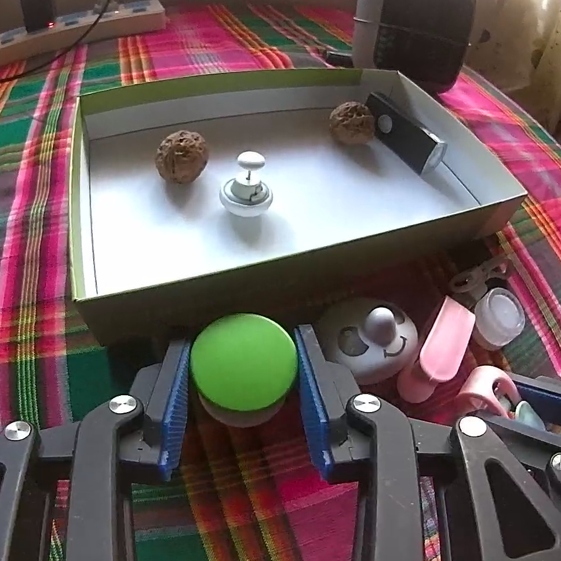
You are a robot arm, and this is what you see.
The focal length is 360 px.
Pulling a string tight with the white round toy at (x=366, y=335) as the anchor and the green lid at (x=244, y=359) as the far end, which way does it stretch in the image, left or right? left
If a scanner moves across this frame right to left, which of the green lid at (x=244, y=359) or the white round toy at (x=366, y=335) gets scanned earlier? the white round toy
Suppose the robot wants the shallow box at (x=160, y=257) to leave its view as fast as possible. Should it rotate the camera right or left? right
